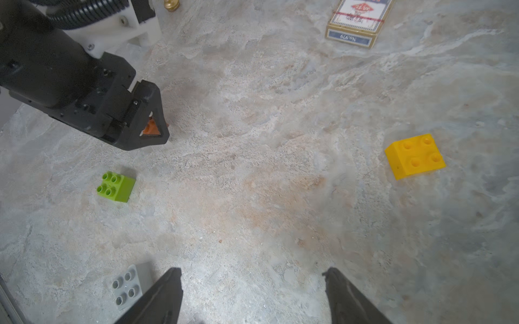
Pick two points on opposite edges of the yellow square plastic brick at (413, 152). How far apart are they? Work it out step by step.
Physical span ≈ 3.1 cm
Edge pixels: (410, 138), (419, 173)
Apparent span = √((419 − 410)² + (173 − 138)²) = 36 px
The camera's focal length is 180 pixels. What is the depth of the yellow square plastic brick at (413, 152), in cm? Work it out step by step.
Depth = focal length × physical span ÷ apparent span = 180 × 3.1 ÷ 36 = 15.5 cm
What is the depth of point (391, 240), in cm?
17.1
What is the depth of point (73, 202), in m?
0.275
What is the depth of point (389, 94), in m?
0.208
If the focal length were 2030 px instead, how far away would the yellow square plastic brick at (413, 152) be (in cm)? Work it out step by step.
Depth = focal length × physical span ÷ apparent span = 2030 × 3.1 ÷ 36 = 174.8 cm
